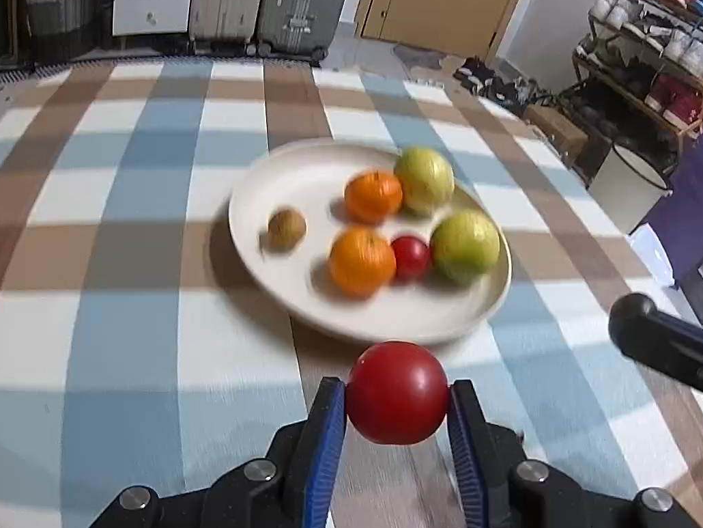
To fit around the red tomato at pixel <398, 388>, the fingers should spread 3.0 cm.
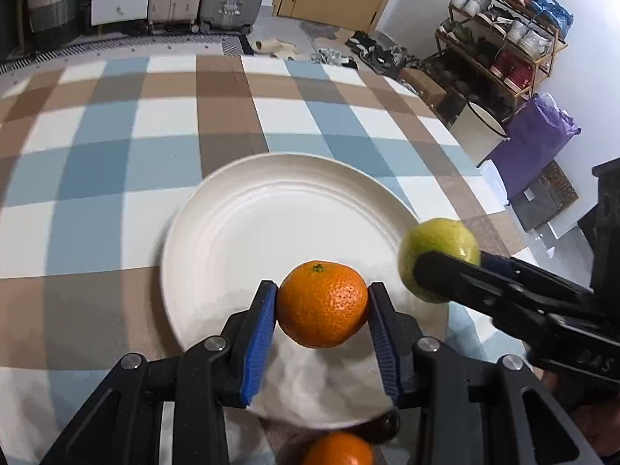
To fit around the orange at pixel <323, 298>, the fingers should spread 3.8 cm.
